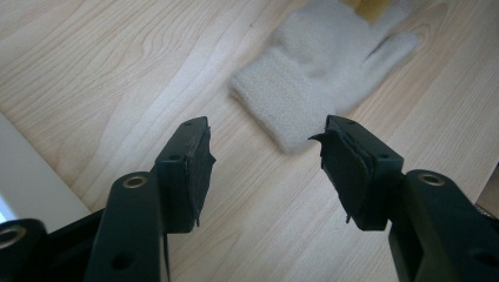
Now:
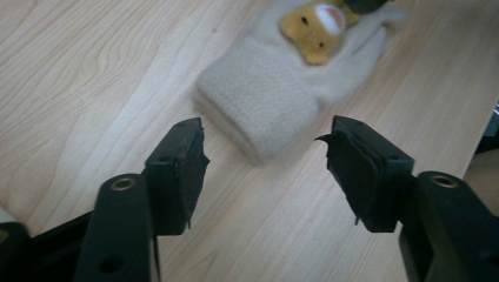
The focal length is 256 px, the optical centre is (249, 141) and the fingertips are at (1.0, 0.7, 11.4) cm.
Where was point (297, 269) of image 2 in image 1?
[316, 255]
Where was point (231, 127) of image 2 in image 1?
[258, 119]
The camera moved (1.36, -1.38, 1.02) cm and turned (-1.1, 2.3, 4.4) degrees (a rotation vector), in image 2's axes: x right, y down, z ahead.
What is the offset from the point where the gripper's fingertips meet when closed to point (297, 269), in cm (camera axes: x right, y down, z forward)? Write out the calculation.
In image 1: (316, 255)
Lens distortion: small
Without the rotation = (316, 255) rotated by (1.1, -2.3, -4.4) degrees = (313, 243)
Parallax in y = 243 - 269 = -26 px
Pixels from centre = 243 - 141 = 102 px
Depth = (focal length × move down - pixels from centre × move ahead) / parallax = (256 × (-1.38) - 102 × 1.02) / (-26) = (-353.28 - 104.04) / (-26) = -457.32 / (-26) = 17.6 cm
Right of the camera = (x - centre x) × depth / focal length = (297 - 249) × 17.6 / 256 = 3.3 cm
Down from the camera = (y - centre y) × depth / focal length = (269 - 141) × 17.6 / 256 = 8.8 cm
Offset = (right, down, depth) - fingertips = (3.3, 8.8, 17.6) - (1.0, 0.7, 11.4) = (2.3, 8.1, 6.2) cm
Between the fingers? no
